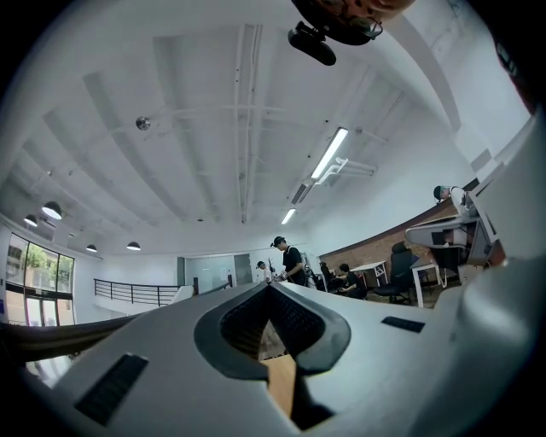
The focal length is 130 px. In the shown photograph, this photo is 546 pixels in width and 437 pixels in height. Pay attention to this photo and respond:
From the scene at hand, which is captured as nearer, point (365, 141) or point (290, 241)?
point (365, 141)

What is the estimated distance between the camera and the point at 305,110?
5.501 feet

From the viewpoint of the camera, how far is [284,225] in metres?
5.581

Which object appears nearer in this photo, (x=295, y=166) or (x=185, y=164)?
(x=185, y=164)

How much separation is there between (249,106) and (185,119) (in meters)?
1.213

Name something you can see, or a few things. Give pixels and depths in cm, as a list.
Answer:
- cap (279, 241): 223.7 cm

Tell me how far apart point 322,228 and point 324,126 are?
136.50 inches

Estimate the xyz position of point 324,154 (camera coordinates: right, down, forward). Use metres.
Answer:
(0.941, -1.117, 1.949)

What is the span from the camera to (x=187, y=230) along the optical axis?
15.043 ft

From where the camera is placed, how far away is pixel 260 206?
14.512ft

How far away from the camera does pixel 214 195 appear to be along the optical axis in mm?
3552

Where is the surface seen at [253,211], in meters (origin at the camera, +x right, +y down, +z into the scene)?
(-0.565, -0.308, 4.670)

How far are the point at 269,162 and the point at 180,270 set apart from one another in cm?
518.4

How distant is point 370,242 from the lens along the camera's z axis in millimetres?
2714

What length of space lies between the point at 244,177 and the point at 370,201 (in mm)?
3084

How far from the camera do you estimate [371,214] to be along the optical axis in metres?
2.605

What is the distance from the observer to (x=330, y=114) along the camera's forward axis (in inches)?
67.94
